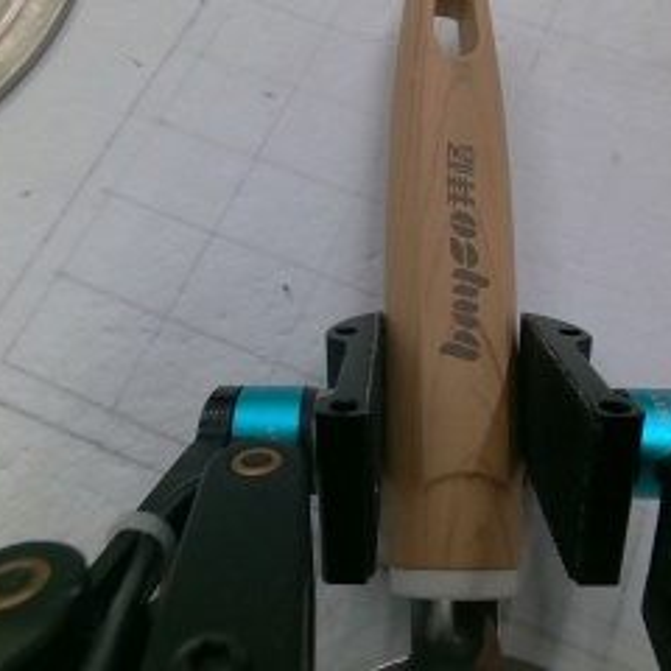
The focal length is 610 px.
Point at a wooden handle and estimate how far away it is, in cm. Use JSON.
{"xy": [454, 471], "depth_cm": 8.1}
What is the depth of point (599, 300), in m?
0.12
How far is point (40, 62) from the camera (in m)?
0.14
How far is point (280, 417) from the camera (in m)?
0.07
